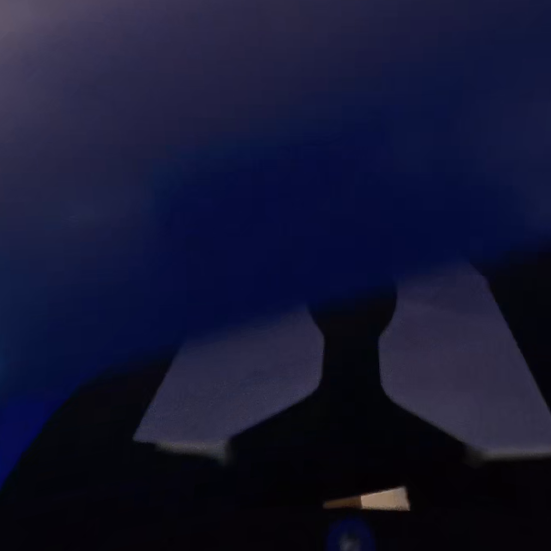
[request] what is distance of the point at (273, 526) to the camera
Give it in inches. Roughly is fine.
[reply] Approx. 2in.
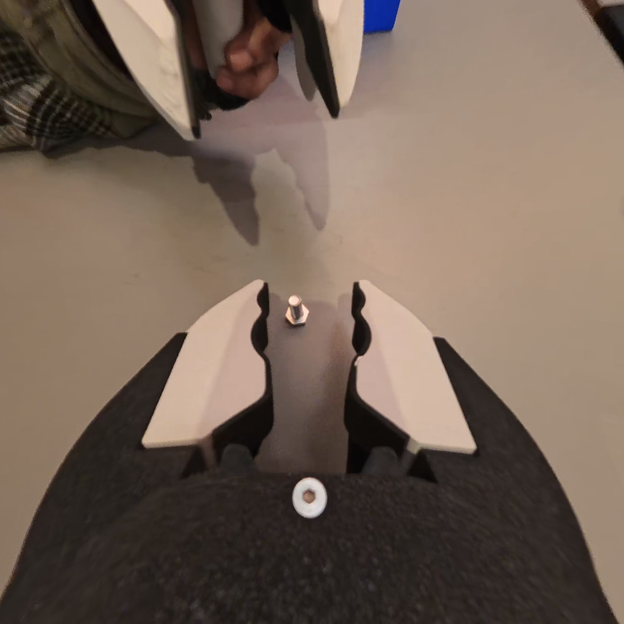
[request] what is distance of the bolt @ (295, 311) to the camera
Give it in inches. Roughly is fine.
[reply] Approx. 7in.
